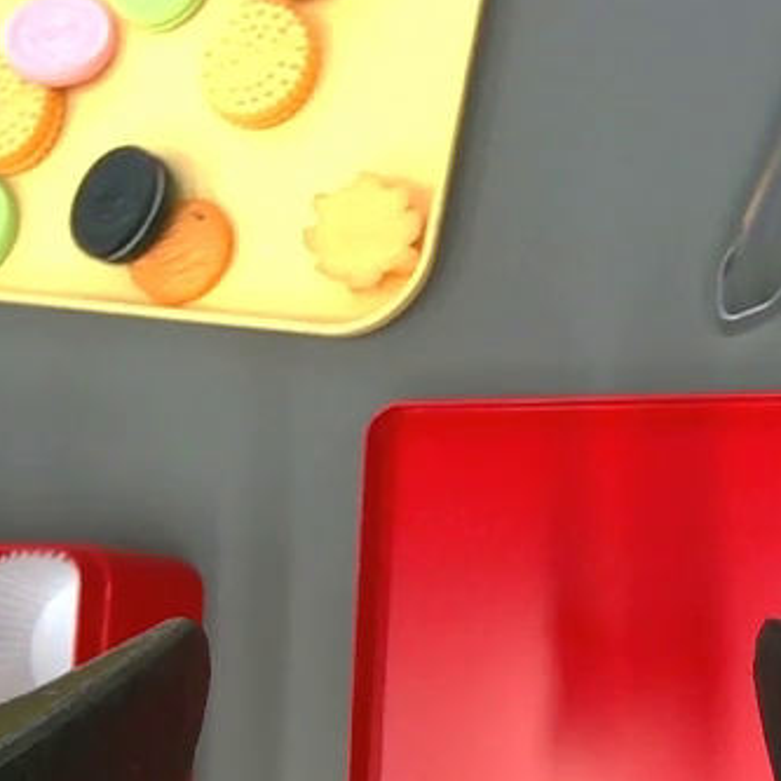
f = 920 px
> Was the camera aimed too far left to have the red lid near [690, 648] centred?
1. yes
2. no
1
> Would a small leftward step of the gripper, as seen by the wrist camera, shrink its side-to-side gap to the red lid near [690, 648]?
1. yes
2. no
2
